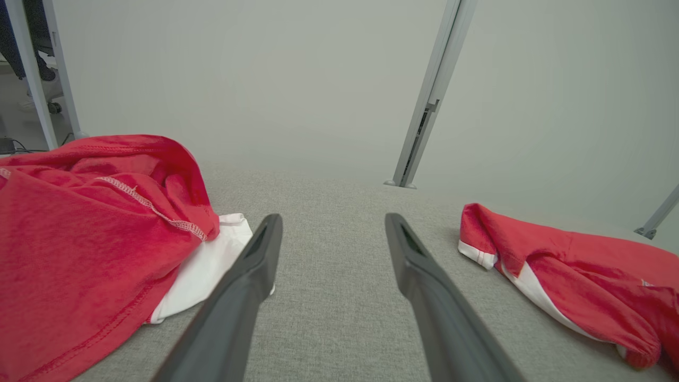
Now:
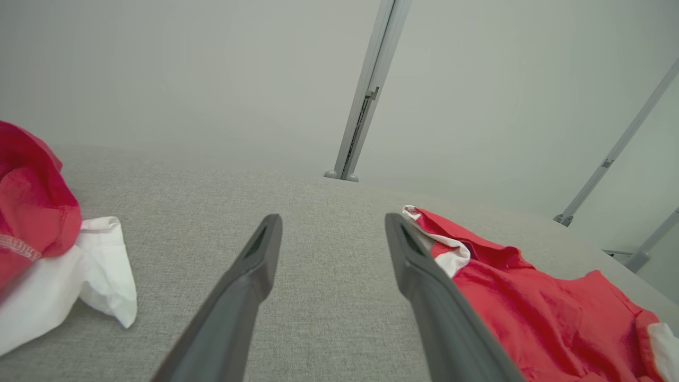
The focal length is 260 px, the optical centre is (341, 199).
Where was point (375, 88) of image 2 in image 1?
[435, 100]
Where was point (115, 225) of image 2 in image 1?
[244, 219]
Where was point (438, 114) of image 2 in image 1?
[500, 123]
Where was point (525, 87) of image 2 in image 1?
[596, 92]
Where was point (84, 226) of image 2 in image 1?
[221, 220]
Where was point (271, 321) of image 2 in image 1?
[373, 300]
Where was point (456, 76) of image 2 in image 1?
[519, 85]
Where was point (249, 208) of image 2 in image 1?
[337, 210]
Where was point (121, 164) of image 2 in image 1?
[230, 174]
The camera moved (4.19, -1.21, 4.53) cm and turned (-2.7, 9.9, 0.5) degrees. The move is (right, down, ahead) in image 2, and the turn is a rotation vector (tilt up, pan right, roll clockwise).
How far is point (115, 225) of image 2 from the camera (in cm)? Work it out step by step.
In image 1: (244, 219)
Lens distortion: too large to triangulate
Depth ≈ 22.1 cm
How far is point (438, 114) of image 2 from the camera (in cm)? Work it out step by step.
In image 1: (500, 123)
Lens distortion: small
Corrected for the turn = (500, 123) rotated by (2.7, -9.9, -0.5) degrees = (445, 115)
Shift in x = 445 - 438 = 7 px, too small to triangulate
Depth ≈ 77.9 cm
